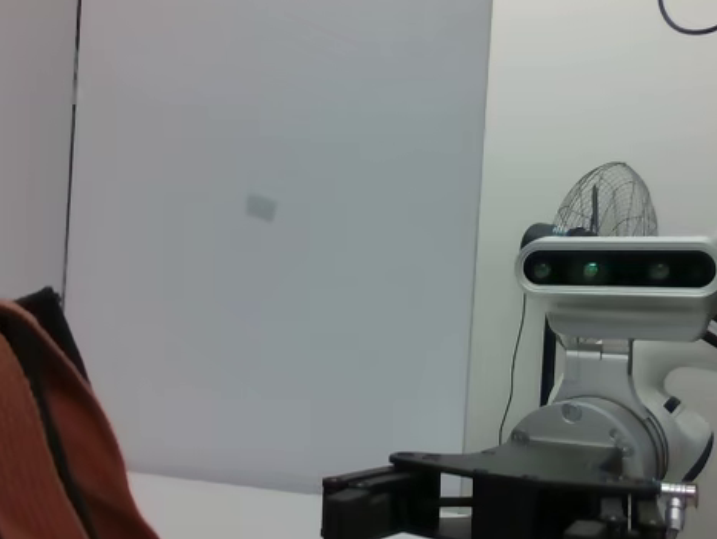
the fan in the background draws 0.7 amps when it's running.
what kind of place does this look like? it looks like an indoor robot workspace with plain, pale walls or panels.
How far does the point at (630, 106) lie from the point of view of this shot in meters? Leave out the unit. 2.50
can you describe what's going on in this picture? a white robot arm with a camera bar and a black gripper is on the right, with a wire-caged fan behind it. a big pale panel fills most of the background, and some reddish-brown fabric with a dark edge pokes in at the lower left.
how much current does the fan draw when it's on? 0.7 amps
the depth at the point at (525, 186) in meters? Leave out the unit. 2.56
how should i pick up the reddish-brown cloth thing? pinch a fold of the fabric gently
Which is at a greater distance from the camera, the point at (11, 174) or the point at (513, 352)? point at (513, 352)
